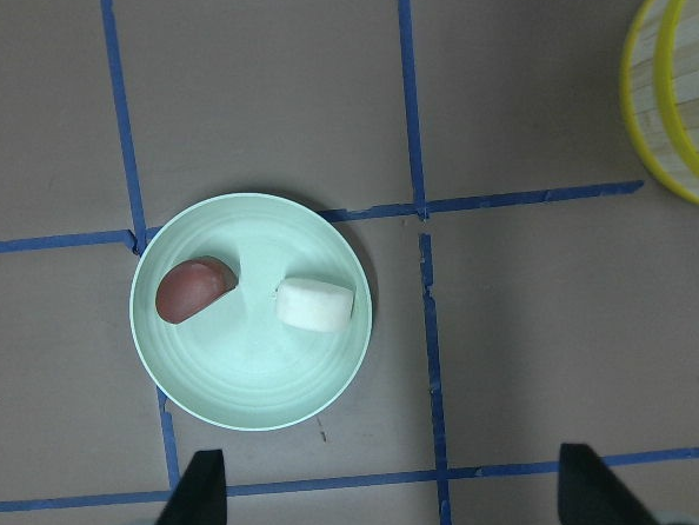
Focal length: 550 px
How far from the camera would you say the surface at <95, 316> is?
18.9 inches
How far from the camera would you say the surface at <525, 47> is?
17.7 inches
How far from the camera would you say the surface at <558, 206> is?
18.3 inches
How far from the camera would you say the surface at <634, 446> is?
19.2 inches
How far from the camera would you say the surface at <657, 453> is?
19.2 inches
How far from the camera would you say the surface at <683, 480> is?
19.3 inches
